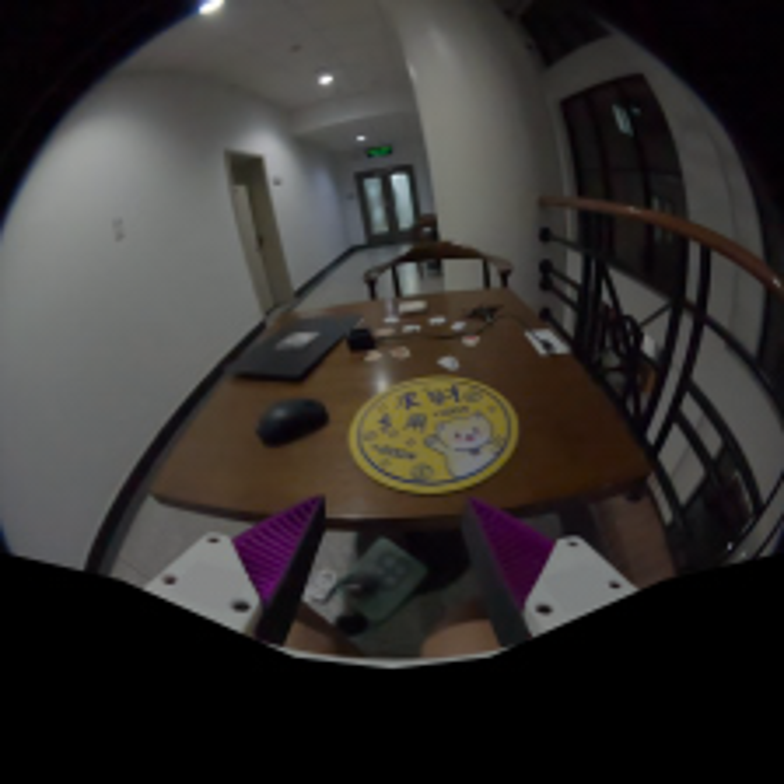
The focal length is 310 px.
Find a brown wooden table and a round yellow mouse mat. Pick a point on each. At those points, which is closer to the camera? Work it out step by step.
Brown wooden table: pixel (526, 379), depth ~ 44.9 cm
Round yellow mouse mat: pixel (428, 435), depth ~ 38.1 cm
Depths: 38.1 < 44.9
Answer: round yellow mouse mat
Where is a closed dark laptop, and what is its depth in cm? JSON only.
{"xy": [288, 351], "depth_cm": 64.7}
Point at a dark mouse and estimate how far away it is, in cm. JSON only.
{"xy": [292, 421], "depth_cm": 41.3}
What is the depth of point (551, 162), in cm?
115.0
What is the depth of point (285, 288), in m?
3.74
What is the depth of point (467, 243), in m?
1.61
